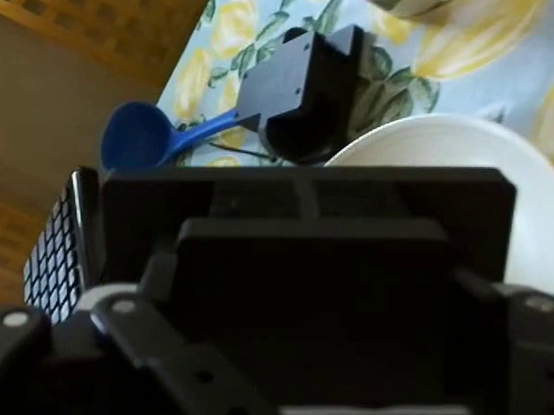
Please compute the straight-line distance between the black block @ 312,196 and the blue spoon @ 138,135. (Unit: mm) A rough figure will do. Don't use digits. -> five hundred fifty-seven millimetres
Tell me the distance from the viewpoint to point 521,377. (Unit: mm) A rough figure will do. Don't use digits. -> one hundred one millimetres
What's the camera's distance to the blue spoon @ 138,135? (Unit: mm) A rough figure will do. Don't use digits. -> six hundred eighty-four millimetres
